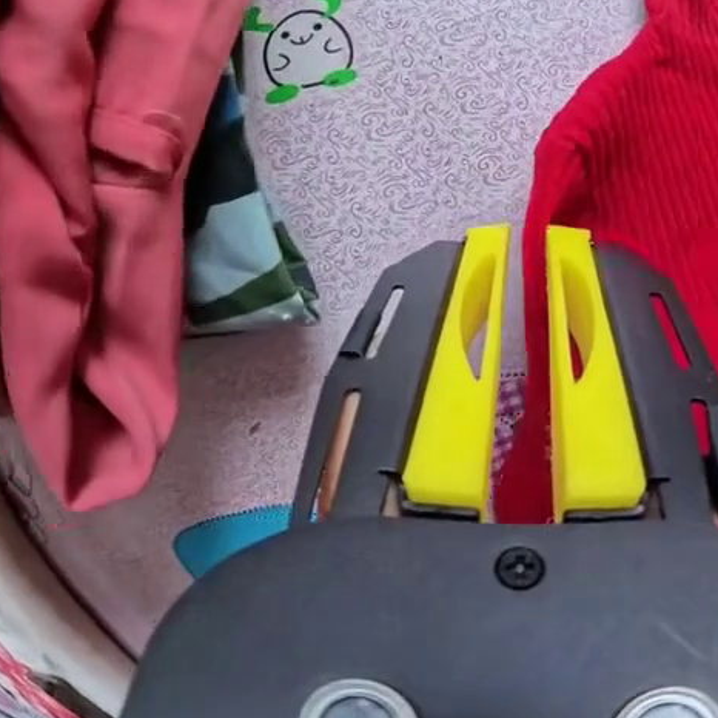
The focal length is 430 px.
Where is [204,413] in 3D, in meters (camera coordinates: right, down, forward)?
(-0.097, 0.036, 0.275)

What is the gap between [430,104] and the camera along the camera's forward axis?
7.98 inches

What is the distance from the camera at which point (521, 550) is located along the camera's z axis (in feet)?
0.18

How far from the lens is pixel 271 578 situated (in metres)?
0.06

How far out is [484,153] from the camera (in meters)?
0.21

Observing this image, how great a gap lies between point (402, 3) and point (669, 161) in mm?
183

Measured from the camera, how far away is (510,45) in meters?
0.18

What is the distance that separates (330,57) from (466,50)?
7.6 cm

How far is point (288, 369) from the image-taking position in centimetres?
25.9

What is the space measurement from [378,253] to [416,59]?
0.359 ft

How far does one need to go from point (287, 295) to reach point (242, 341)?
0.08m

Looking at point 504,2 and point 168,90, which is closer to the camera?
point 168,90

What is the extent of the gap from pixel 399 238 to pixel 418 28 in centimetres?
11.9

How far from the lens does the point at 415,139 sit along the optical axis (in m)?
0.21

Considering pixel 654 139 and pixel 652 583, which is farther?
pixel 654 139

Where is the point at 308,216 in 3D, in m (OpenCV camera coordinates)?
(-0.029, -0.074, 0.230)

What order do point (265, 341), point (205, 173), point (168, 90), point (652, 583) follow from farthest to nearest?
point (265, 341)
point (205, 173)
point (168, 90)
point (652, 583)

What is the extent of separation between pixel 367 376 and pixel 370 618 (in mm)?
45

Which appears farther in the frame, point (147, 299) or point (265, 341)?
point (265, 341)

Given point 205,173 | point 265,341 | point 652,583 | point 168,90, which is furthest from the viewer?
point 265,341

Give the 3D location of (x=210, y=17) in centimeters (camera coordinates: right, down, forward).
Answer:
(-6.1, -10.7, 11.8)

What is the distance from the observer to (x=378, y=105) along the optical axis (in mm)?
207

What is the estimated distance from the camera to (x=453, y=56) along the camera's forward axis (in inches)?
7.56
